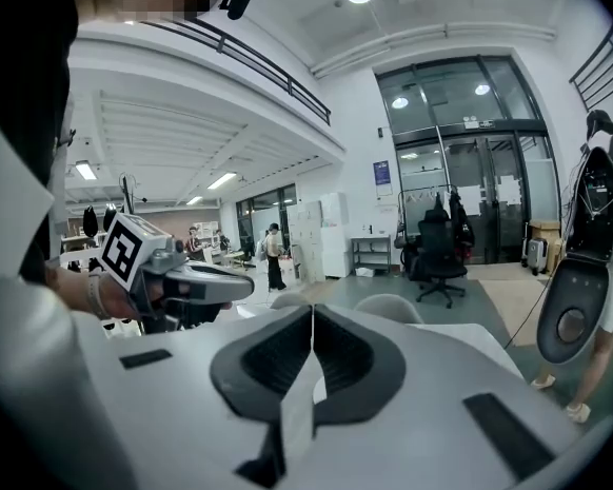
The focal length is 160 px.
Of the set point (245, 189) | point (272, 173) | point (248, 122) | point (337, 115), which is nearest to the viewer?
point (248, 122)

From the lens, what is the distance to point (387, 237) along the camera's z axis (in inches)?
108.13

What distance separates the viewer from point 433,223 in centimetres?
182.3

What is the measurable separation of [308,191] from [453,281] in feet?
11.072

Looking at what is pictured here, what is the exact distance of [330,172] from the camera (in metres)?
3.278

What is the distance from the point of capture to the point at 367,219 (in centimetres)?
299.9

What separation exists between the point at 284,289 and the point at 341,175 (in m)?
2.721

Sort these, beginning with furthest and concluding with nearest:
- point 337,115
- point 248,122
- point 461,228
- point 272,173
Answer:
point 272,173, point 337,115, point 461,228, point 248,122

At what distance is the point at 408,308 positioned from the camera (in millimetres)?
599

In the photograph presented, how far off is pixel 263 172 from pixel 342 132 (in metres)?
2.256

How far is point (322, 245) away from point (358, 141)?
2.291 metres

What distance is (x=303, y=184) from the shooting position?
3723 millimetres

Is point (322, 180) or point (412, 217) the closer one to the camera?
point (412, 217)

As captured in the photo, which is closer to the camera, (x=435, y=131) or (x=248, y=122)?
(x=248, y=122)

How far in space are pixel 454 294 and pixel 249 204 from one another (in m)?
5.274

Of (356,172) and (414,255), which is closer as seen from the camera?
(414,255)

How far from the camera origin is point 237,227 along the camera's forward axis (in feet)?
16.569

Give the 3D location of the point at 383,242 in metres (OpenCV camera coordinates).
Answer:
(1.463, -0.023, 2.819)

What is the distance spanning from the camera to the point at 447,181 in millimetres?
2144

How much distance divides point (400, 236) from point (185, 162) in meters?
4.464

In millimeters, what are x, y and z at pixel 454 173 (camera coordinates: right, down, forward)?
(2675, -1244, 2028)

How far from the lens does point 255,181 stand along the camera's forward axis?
458.9cm

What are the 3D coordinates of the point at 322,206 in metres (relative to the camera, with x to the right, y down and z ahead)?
(0.339, -0.814, 3.237)
